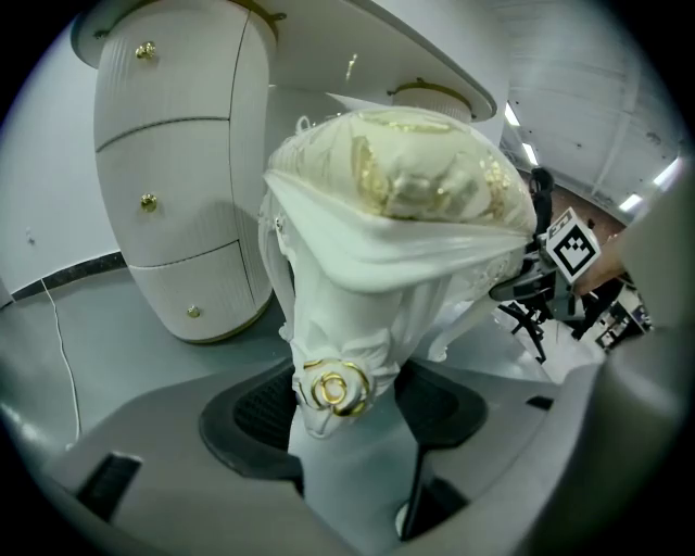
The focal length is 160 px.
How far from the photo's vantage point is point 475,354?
1.495 ft

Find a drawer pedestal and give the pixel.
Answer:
(179, 163)

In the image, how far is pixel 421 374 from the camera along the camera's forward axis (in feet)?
0.232

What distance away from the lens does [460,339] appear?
50.3 cm

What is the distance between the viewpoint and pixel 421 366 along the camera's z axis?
76mm

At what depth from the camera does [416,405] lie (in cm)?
7.0

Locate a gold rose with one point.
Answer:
(330, 390)

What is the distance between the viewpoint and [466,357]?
44.7cm
